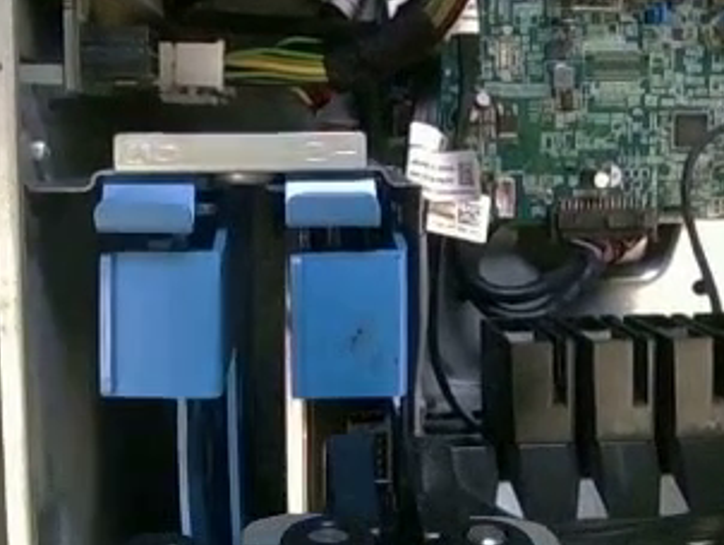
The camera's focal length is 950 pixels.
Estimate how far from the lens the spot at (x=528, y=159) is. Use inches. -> 12.2 in.
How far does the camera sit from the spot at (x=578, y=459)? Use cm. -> 24.7 cm.
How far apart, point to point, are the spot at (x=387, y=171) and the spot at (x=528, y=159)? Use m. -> 0.149 m.
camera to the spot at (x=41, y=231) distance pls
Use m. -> 0.161 m.
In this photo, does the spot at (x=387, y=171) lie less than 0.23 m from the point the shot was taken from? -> Yes.
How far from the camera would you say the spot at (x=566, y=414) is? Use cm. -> 24.4 cm.
